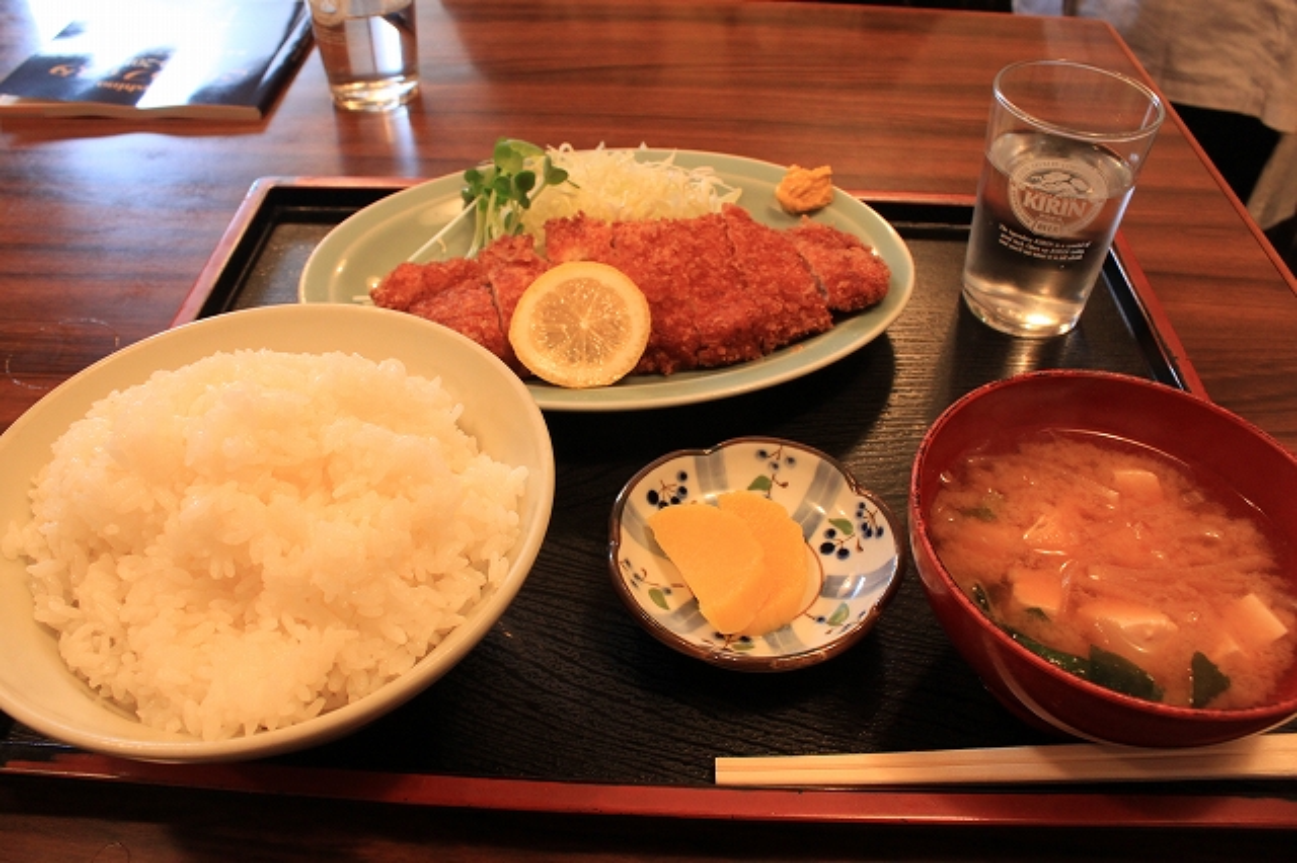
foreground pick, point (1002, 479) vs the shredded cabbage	Point (1002, 479)
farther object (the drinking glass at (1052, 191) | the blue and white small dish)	The drinking glass
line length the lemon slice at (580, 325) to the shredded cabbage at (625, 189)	4.4 inches
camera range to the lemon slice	15.3 inches
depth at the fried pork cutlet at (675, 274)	16.3 inches
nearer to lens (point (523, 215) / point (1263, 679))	Point (1263, 679)
